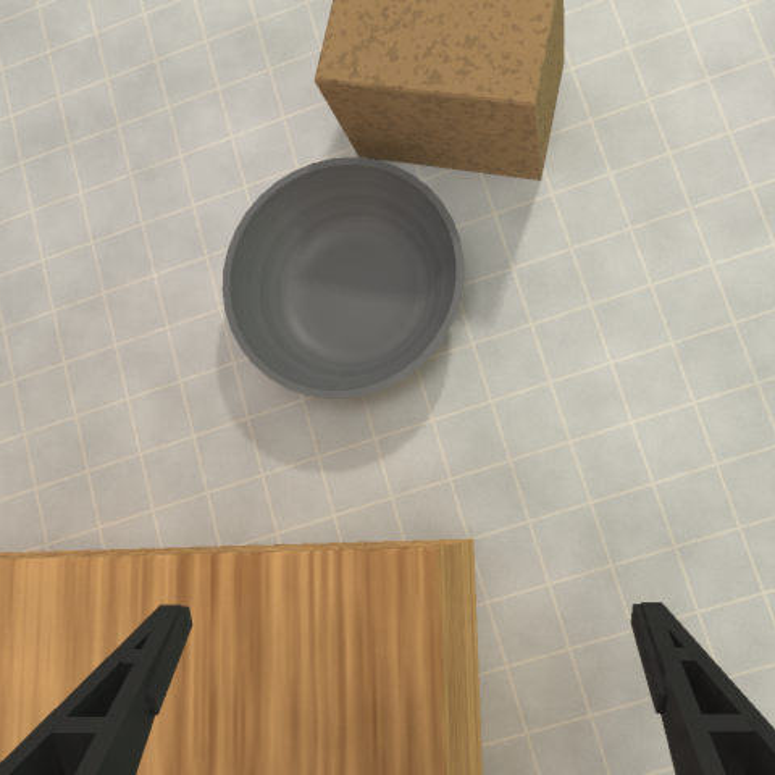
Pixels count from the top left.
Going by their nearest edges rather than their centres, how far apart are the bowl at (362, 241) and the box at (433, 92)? 1.0 cm
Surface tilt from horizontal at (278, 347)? 51 deg
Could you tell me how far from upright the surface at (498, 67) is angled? 90 deg
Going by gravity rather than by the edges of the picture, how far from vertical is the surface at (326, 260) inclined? 90 deg
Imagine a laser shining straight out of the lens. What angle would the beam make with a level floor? 75 deg
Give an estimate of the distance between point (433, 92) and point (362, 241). 7.6 cm
